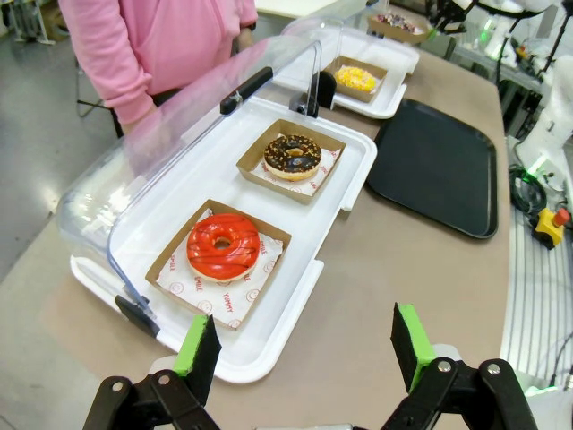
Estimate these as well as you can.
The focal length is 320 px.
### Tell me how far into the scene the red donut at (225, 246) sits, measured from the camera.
Roughly 40.0 centimeters.

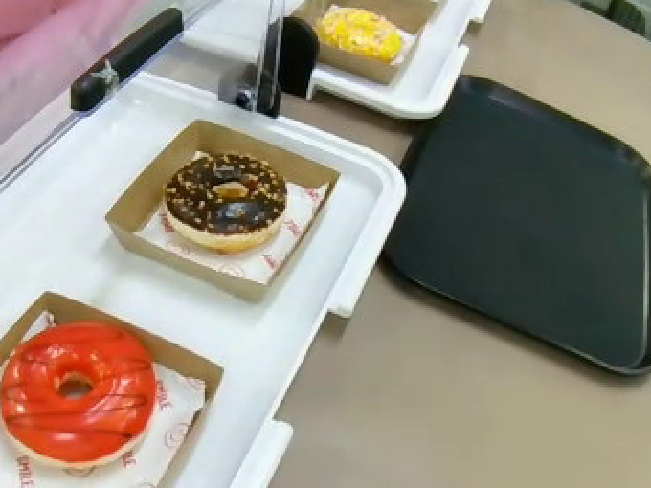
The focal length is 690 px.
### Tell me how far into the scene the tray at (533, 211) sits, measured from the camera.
Roughly 62.6 centimeters.

